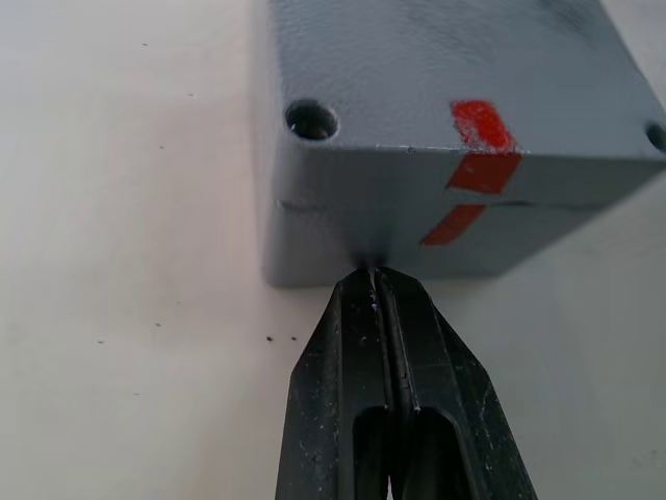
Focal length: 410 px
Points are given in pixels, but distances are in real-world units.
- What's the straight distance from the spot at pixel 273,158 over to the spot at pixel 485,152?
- 0.03 meters
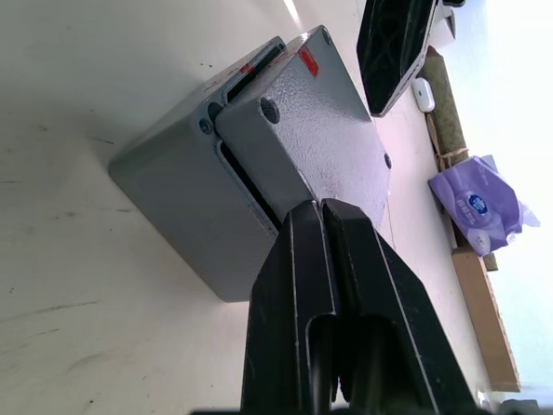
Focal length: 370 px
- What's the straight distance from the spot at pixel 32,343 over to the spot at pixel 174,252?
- 0.05 meters
